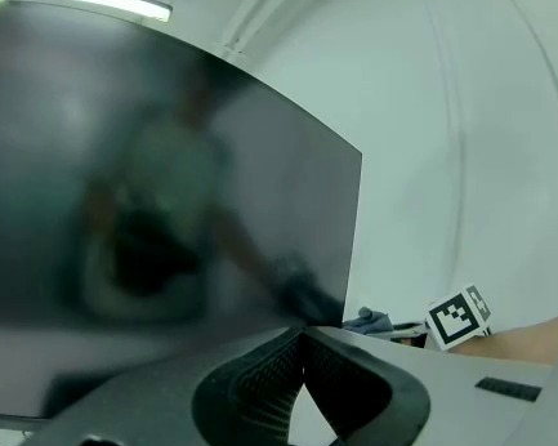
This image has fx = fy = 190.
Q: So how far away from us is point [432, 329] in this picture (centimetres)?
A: 19.3 cm.
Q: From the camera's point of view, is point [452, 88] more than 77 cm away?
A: No.
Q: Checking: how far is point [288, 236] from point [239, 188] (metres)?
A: 0.080 m.
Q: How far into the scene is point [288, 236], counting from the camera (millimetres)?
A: 225 mm.
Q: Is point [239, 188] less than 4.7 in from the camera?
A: No.
